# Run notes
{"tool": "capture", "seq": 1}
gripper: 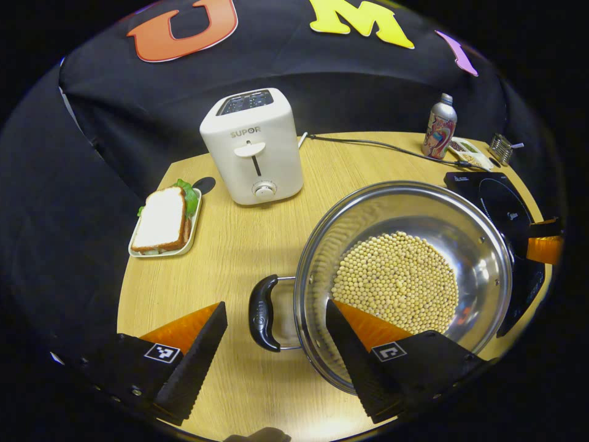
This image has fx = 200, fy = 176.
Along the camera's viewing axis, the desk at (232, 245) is 25.8 cm out.
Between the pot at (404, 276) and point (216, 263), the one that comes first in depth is the pot at (404, 276).
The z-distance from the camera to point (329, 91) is 38.9 cm.
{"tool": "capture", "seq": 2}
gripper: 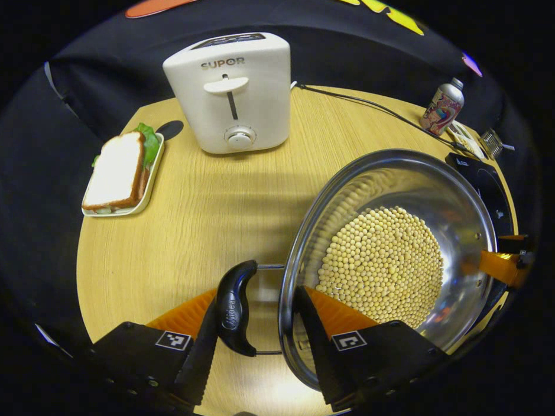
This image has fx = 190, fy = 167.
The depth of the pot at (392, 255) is 17.0 cm.
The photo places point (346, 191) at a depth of 15.0 cm.
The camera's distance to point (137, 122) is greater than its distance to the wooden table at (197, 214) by 8.1 cm.
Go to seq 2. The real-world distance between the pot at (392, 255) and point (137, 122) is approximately 49.9 cm.
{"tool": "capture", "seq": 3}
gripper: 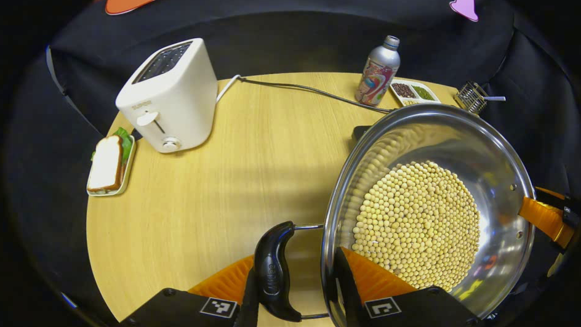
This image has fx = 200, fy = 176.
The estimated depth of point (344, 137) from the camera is 32.3 cm.
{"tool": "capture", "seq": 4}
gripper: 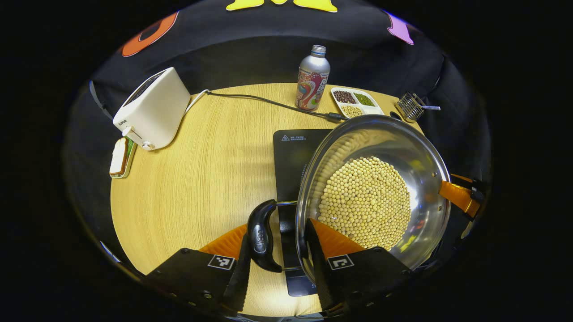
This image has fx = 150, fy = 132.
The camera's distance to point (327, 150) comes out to 13.0 cm.
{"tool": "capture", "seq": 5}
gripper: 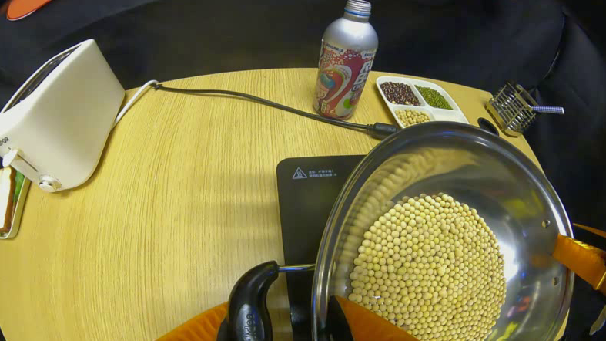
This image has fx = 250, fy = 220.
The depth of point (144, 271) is 18.1 cm.
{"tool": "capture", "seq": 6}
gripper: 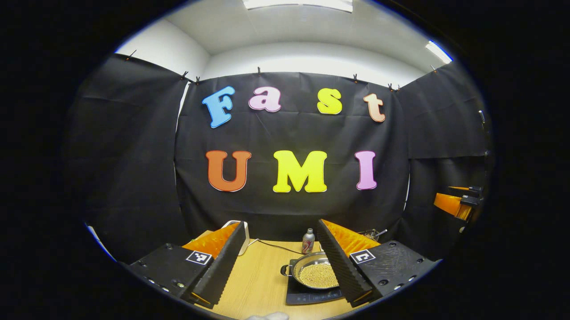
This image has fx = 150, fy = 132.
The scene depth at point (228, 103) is 77.7 cm.
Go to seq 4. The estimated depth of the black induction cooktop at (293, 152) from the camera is 21.3 cm.
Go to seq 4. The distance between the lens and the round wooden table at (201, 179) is 22.6 cm.
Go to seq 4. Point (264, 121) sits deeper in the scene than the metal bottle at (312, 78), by 7.1 cm.
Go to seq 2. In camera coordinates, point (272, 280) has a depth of 16.7 cm.
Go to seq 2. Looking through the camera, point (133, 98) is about 28.4 cm away.
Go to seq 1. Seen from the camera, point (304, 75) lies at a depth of 34.4 cm.
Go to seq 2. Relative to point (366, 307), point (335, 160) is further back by 8.1 cm.
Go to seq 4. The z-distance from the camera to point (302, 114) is 30.3 cm.
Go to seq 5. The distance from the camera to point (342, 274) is 15.4 cm.
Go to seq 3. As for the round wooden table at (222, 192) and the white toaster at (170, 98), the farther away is the round wooden table.
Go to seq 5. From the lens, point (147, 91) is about 33.2 cm away.
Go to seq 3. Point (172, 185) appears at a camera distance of 27.5 cm.
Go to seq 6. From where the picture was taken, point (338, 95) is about 78.6 cm away.
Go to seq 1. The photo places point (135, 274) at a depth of 23.0 cm.
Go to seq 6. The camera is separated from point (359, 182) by 78.1 cm.
